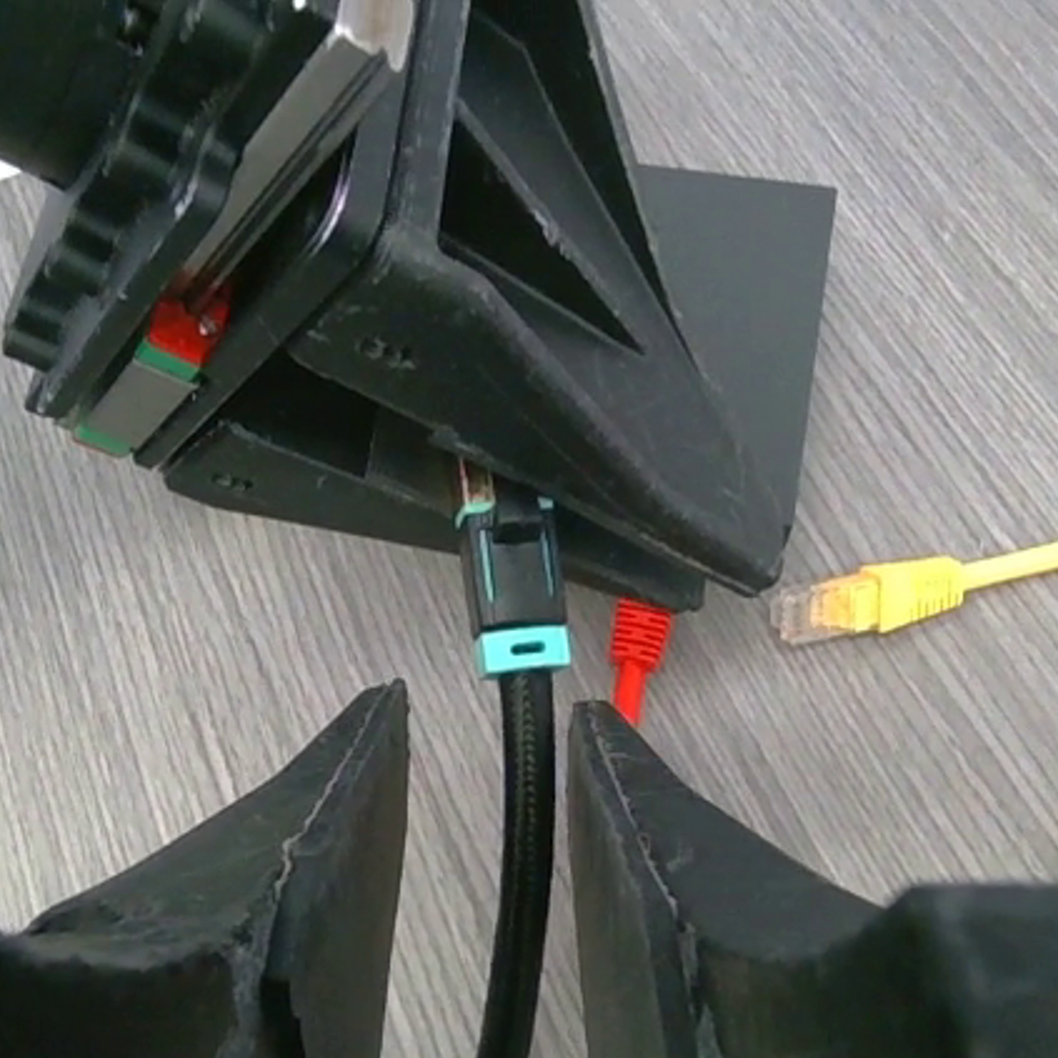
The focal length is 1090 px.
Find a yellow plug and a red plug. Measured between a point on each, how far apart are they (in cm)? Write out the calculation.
Yellow plug: at (891, 594), depth ≈ 23.7 cm
Red plug: at (641, 631), depth ≈ 23.6 cm
Difference across the image ≈ 5.6 cm
Depth difference = 23.7 − 23.6 = 0.1 cm
Distance = √(difference across the image² + depth difference²) = √(5.6² + 0.1²) = 5.6 cm
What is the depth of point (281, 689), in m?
0.252
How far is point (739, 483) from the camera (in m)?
0.167
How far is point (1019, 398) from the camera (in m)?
0.271
